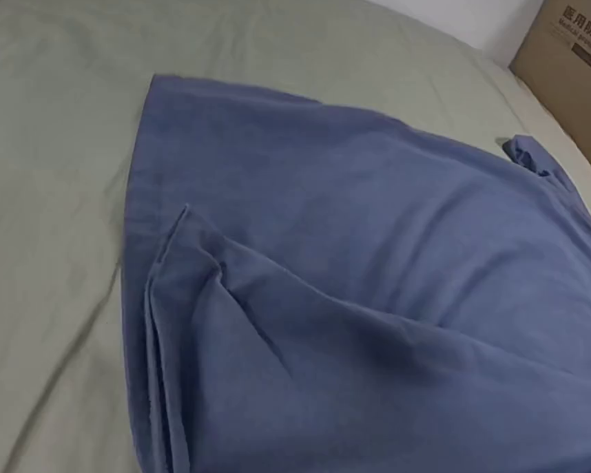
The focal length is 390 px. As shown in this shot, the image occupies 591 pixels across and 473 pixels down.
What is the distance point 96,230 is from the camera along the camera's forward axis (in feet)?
0.64

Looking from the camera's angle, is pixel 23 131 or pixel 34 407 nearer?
pixel 34 407

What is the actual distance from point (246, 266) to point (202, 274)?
24 mm

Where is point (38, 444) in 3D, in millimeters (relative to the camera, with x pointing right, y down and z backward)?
(-99, 81, -115)

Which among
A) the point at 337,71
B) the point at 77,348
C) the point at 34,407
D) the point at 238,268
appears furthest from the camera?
the point at 337,71

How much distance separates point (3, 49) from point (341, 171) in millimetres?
368

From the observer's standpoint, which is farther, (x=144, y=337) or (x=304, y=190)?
(x=304, y=190)

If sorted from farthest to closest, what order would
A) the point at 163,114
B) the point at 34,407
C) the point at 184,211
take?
the point at 163,114 > the point at 184,211 > the point at 34,407

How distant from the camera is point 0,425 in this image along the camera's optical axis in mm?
113

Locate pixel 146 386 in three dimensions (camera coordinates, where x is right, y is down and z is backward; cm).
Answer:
(-6.0, 6.1, -14.4)

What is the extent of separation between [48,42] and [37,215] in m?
0.28

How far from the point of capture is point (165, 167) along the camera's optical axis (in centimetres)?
24.7

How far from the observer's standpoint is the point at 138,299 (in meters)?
0.17

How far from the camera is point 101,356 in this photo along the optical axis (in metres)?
0.15

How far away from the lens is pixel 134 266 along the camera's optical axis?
0.608 ft

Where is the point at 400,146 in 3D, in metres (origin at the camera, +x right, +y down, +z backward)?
(0.098, -0.083, -0.357)

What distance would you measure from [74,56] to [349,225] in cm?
30.9

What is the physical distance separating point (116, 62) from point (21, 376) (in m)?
0.31

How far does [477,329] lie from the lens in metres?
0.24

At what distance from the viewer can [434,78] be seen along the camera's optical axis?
60.0 centimetres

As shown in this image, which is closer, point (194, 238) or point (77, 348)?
point (77, 348)

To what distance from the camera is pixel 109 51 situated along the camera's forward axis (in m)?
0.35

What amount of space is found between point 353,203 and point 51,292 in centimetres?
20.1
